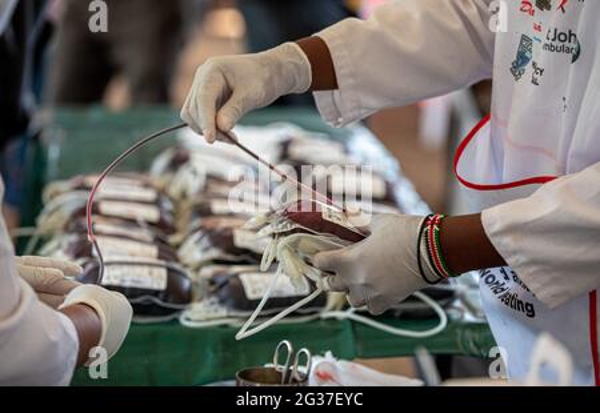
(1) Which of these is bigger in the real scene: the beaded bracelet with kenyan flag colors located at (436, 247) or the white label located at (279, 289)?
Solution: The white label.
